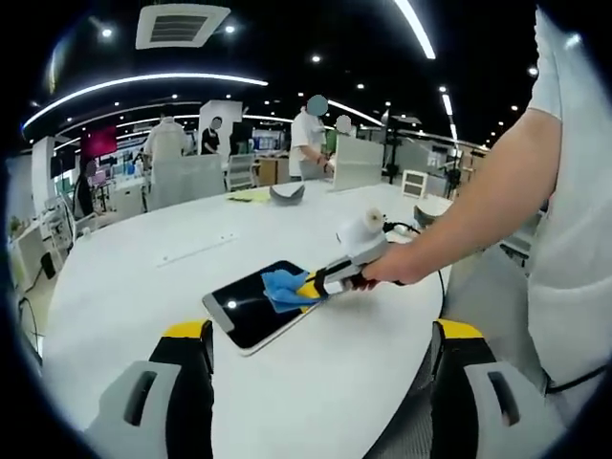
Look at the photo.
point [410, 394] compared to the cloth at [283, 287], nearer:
Point [410, 394].
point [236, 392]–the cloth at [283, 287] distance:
0.216 m.
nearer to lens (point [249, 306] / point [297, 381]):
Point [297, 381].
